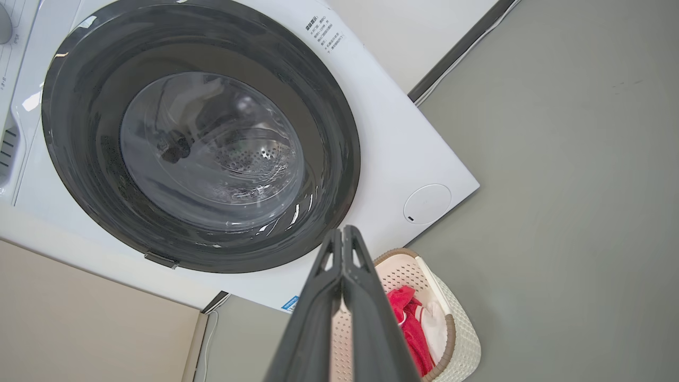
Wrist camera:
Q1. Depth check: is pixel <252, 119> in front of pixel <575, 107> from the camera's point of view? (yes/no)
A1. yes

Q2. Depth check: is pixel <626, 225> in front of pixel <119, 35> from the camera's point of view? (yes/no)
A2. no

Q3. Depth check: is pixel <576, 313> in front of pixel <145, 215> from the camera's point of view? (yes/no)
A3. yes

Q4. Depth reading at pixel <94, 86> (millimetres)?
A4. 336 mm

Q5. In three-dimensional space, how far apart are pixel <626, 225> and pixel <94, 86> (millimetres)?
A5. 781 mm

